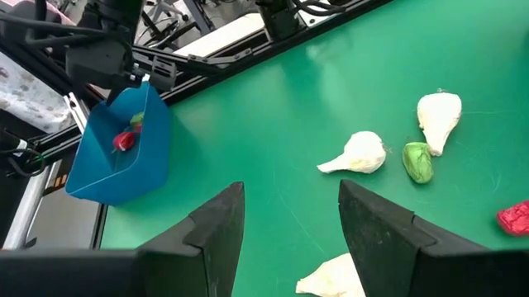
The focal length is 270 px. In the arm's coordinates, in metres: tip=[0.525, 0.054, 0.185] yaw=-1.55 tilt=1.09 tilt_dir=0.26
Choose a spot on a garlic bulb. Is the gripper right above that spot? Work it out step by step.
Garlic bulb: pixel (362, 157)
Where the gripper would land: (350, 274)
Offset right in the image ≈ 0.032 m
Offset up in the image ≈ 0.104 m
Image right, in the arm's axes = (cos(yaw), sin(yaw)) = (cos(-1.55), sin(-1.55)) = (0.021, -1.000)
Image up, in the arm's axes = (-sin(yaw), cos(yaw)) = (1.000, 0.021)
Move = offset right × image right + offset up × image up = 0.032 × (0.021, -1.000) + 0.104 × (1.000, 0.021) = (0.105, -0.030) m
New position = tip + move = (0.525, 0.054) + (0.105, -0.030) = (0.630, 0.024) m
Length of the move = √(0.105² + (-0.030)²) = 0.109 m
Lined up (within 0.02 m)? 0.109 ≥ 0.02, so no
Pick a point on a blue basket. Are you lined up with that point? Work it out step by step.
Blue basket: pixel (112, 176)
Where the gripper would land: (350, 274)
Offset right in the image ≈ -0.269 m
Offset up in the image ≈ 0.131 m
Image right, in the arm's axes = (cos(yaw), sin(yaw)) = (cos(-1.55), sin(-1.55)) = (0.021, -1.000)
Image up, in the arm's axes = (-sin(yaw), cos(yaw)) = (1.000, 0.021)
Move = offset right × image right + offset up × image up = -0.269 × (0.021, -1.000) + 0.131 × (1.000, 0.021) = (0.125, 0.272) m
New position = tip + move = (0.525, 0.054) + (0.125, 0.272) = (0.650, 0.326) m
Length of the move = √(0.125² + 0.272²) = 0.299 m
Lined up (within 0.02 m)? 0.299 ≥ 0.02, so no
